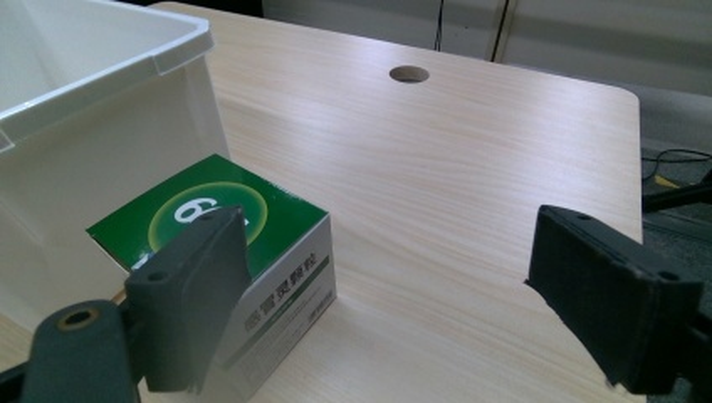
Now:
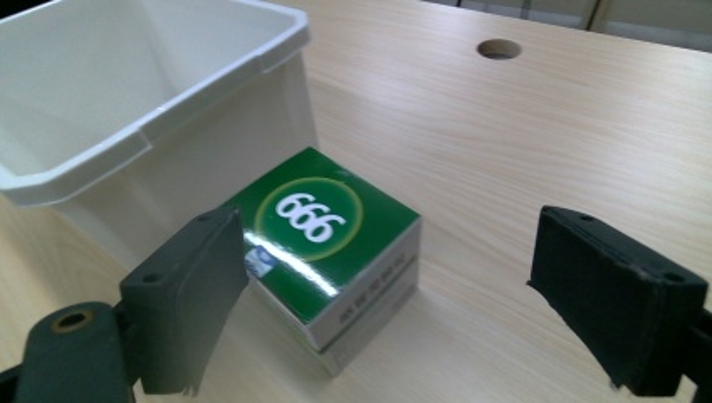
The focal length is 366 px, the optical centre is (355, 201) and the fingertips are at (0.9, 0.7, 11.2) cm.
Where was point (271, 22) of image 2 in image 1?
[168, 28]
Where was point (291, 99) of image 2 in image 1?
[195, 108]
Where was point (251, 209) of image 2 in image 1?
[147, 216]
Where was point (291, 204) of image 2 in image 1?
[190, 209]
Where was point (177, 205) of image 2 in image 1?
[51, 218]
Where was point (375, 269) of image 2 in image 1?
[281, 269]
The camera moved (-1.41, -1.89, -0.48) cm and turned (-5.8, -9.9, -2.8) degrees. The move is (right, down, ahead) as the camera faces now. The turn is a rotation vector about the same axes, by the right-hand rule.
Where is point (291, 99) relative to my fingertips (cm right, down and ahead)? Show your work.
In image 1: (195, 108)
Lens distortion: small
Corrected for the turn = (195, 108) rotated by (5.8, 9.9, 2.8) degrees = (267, 68)
Shift in y = 68 - 99 = -31 px
Pixels from centre = 68 - 201 = -133 px
Depth = (focal length * move down - pixels from centre * move ahead) / shift = (366 * (-1.89) - (-133) * (-0.48)) / (-31) = (-691.74 - 63.84) / (-31) = -755.58 / (-31) = 24.4 cm
Right of the camera = (x - centre x) * depth / focal length = (291 - 355) * 24.4 / 366 = -4.3 cm
Down from the camera = (y - centre y) * depth / focal length = (99 - 201) * 24.4 / 366 = -6.8 cm
From the fingertips = (right, down, depth) - fingertips = (-4.3, -6.8, 24.4) - (0.9, 0.7, 11.2) = (-5.2, -7.5, 13.2) cm
Between the fingers? no
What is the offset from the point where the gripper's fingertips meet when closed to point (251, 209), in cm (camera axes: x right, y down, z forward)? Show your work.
In image 1: (147, 216)
Lens distortion: small
Corrected for the turn = (147, 216) rotated by (5.8, 9.9, 2.8) degrees = (224, 171)
Shift in y = 171 - 209 = -38 px
Pixels from centre = 171 - 201 = -30 px
Depth = (focal length * move down - pixels from centre * move ahead) / shift = (366 * (-1.89) - (-30) * (-0.48)) / (-38) = (-691.74 - 14.4) / (-38) = -706.14 / (-38) = 18.6 cm
Right of the camera = (x - centre x) * depth / focal length = (251 - 355) * 18.6 / 366 = -5.3 cm
Down from the camera = (y - centre y) * depth / focal length = (209 - 201) * 18.6 / 366 = 0.4 cm
From the fingertips = (right, down, depth) - fingertips = (-5.3, 0.4, 18.6) - (0.9, 0.7, 11.2) = (-6.2, -0.3, 7.4) cm
Between the fingers? no
